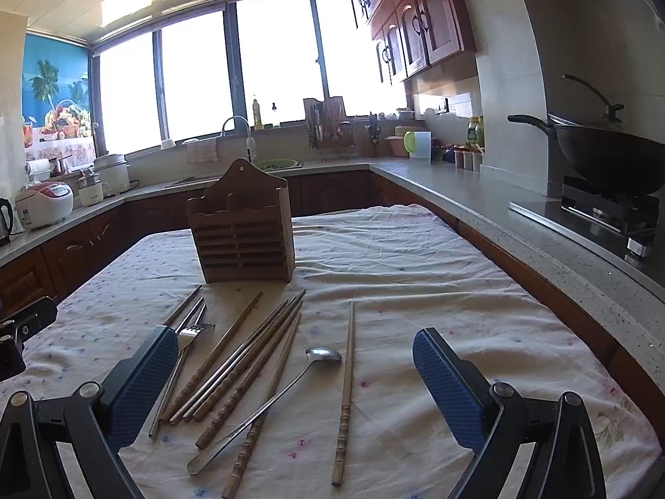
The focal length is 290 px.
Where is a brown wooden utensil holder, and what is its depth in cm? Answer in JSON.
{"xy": [243, 228], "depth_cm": 41.2}
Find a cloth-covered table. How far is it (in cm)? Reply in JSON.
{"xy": [406, 271], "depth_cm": 41.3}
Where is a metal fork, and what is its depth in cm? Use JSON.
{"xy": [193, 332], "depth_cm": 32.4}
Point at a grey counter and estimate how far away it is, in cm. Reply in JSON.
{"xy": [500, 200], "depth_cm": 53.9}
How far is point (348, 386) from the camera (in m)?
0.224
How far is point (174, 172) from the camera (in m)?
2.008
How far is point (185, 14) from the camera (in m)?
1.688
